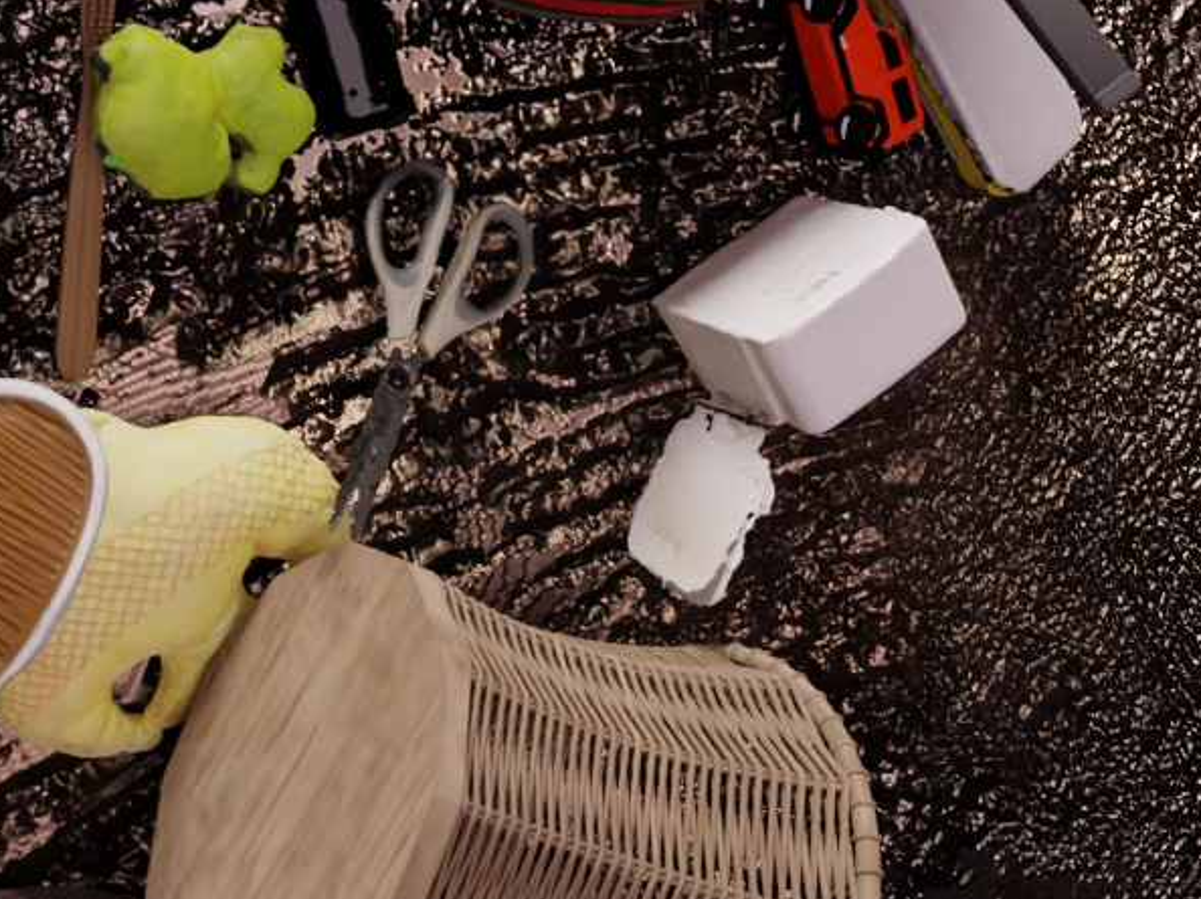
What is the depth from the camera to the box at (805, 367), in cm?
81.1
